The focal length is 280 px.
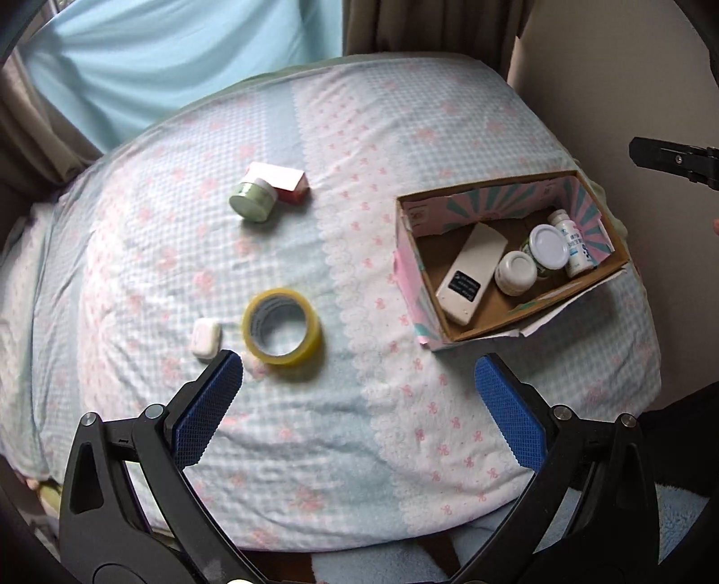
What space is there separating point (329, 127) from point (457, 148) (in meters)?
0.250

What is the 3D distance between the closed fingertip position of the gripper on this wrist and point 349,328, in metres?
0.226

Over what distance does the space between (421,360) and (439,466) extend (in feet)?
0.472

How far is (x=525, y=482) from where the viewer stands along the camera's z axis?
240 mm

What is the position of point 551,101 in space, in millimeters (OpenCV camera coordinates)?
(597, -537, 575)

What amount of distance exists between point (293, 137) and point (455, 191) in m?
0.344

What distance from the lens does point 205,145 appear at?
1.639 feet

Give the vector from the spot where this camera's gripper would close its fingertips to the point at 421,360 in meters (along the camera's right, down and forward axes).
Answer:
(0.079, 0.073, 0.201)

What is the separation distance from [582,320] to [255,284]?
0.499 meters

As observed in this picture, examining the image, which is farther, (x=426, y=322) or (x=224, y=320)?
(x=224, y=320)

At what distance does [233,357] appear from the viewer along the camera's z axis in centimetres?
10.2

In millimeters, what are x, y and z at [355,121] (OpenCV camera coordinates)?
(-8, -306, 491)

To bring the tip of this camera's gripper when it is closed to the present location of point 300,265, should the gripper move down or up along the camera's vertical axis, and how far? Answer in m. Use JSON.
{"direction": "up", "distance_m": 0.049}

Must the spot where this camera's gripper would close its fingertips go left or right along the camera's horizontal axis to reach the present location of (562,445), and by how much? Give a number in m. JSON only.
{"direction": "right", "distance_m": 0.055}

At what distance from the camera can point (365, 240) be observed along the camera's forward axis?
39.8 centimetres

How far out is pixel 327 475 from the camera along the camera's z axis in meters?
0.275

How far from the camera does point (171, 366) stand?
33.5 centimetres

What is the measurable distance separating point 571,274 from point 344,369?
356 millimetres

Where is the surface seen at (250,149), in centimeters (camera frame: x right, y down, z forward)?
(-21.7, -24.8, 48.1)

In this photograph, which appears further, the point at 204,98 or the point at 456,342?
the point at 204,98

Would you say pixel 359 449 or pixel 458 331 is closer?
pixel 359 449

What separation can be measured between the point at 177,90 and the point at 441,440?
4.040 ft

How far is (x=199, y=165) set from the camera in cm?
47.8

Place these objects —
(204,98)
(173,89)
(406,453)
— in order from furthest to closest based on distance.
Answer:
1. (173,89)
2. (204,98)
3. (406,453)

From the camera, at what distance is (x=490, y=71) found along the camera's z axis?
567 millimetres

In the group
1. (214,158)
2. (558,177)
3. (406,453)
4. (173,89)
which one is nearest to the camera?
(406,453)

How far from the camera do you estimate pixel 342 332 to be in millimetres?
352
